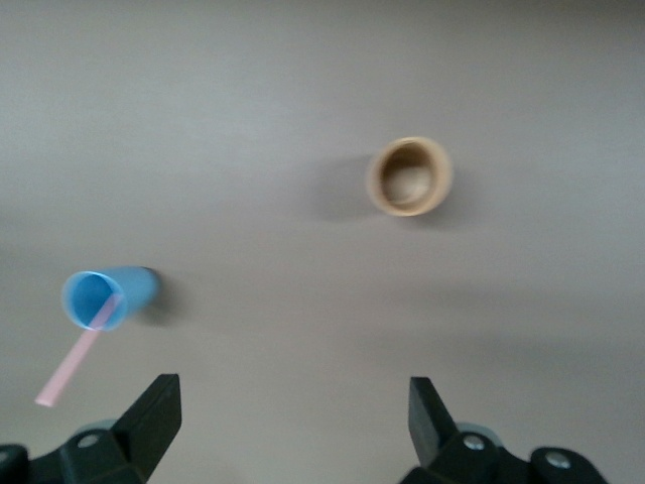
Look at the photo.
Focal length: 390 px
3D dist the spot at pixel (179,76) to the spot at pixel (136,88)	70 millimeters
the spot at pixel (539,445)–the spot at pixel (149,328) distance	613 millimeters
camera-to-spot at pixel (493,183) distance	521 millimeters
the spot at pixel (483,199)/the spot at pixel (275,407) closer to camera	the spot at pixel (483,199)
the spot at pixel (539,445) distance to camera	560 millimeters
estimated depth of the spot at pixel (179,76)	557 millimeters
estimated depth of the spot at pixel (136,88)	568 millimeters
